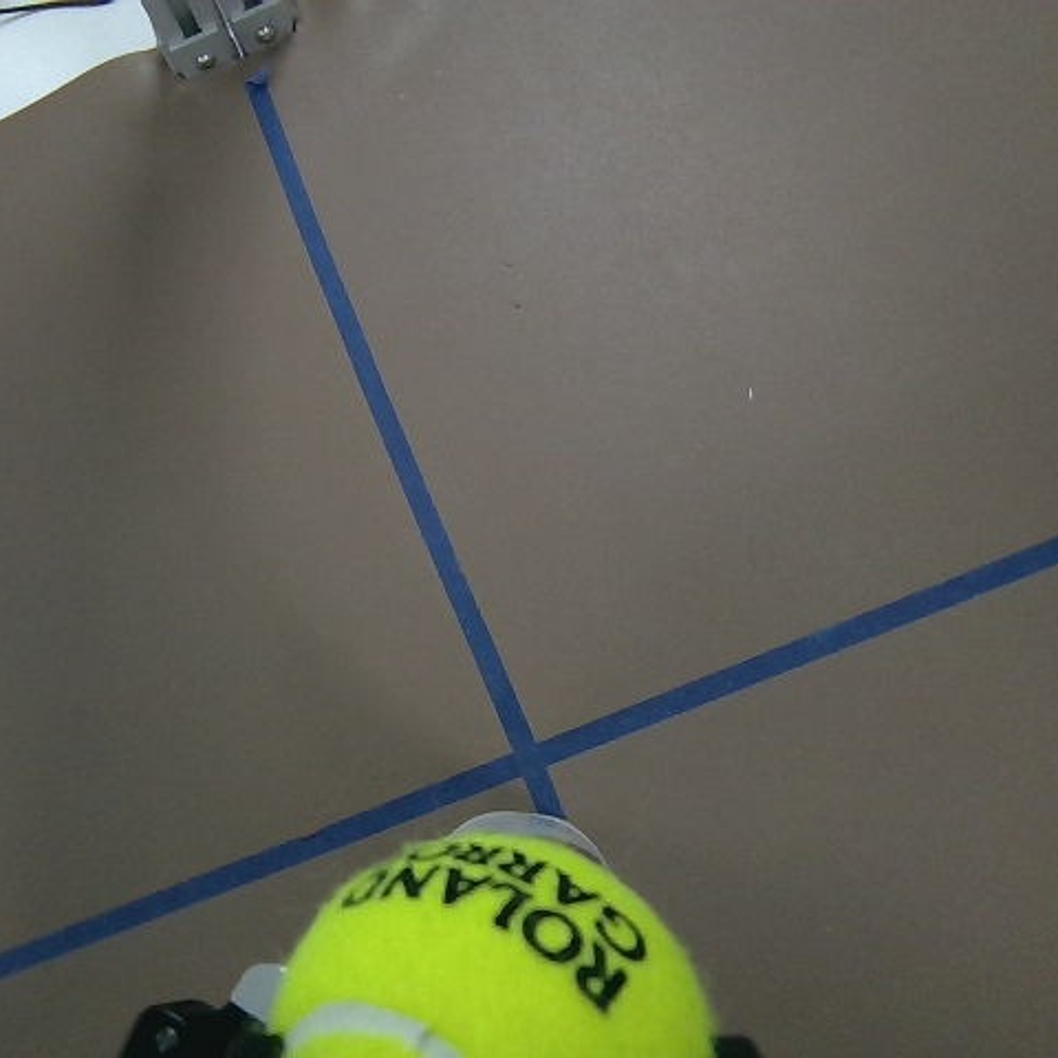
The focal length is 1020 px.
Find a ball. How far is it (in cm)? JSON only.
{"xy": [501, 970], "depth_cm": 13.7}
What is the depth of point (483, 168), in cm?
48.0
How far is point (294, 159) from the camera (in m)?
0.499
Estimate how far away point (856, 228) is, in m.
0.441
